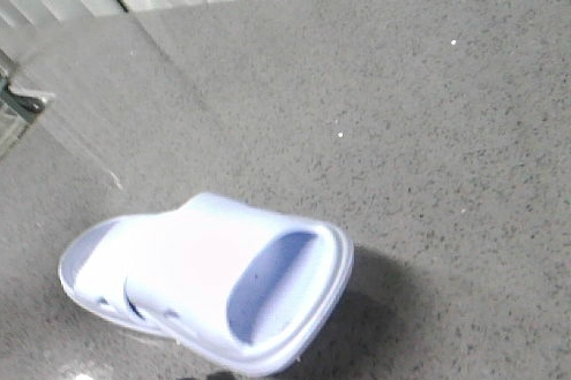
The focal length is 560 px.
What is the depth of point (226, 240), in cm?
29.9
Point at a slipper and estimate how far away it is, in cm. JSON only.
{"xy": [226, 276], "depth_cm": 28.5}
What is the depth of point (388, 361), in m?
0.31
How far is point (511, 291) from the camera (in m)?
0.29
